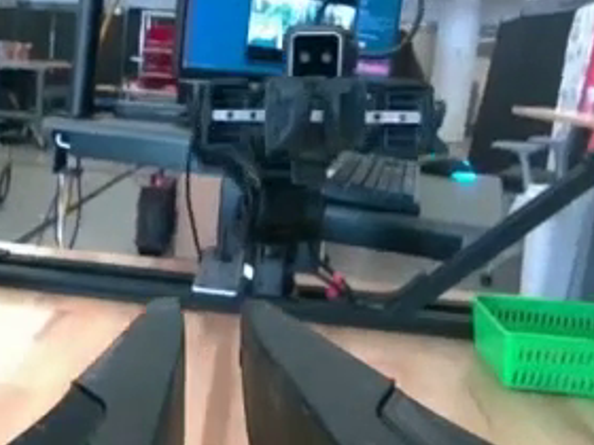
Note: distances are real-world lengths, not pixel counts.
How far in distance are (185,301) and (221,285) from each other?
4.8cm

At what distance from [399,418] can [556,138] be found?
13.373ft

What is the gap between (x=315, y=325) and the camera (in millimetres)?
764

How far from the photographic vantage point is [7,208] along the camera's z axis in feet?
13.954

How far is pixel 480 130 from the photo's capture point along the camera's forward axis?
4.212 meters

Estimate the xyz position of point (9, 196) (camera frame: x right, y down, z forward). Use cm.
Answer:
(-201.5, -18.6, 455.3)

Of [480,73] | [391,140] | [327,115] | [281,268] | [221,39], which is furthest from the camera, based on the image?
[480,73]

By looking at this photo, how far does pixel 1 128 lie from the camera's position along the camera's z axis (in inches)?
204.88

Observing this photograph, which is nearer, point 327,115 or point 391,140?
point 327,115

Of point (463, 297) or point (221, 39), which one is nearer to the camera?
point (463, 297)

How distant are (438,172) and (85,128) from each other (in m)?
0.749

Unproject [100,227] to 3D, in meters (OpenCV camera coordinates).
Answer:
(-1.156, 0.032, 3.922)

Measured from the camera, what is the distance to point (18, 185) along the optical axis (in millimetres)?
4785

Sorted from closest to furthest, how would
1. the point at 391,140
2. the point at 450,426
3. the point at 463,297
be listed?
the point at 450,426 → the point at 391,140 → the point at 463,297

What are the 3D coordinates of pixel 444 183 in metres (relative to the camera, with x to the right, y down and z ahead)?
(0.278, -0.078, 1.439)

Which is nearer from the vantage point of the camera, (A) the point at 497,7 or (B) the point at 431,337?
(B) the point at 431,337

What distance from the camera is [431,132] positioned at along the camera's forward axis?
0.591 m

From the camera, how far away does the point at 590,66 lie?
3.728 meters

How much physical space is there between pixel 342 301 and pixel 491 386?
0.584 ft

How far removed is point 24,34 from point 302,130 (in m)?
4.986

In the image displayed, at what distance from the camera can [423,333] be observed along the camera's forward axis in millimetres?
771

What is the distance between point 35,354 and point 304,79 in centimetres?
33.9

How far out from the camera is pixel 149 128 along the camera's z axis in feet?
4.036
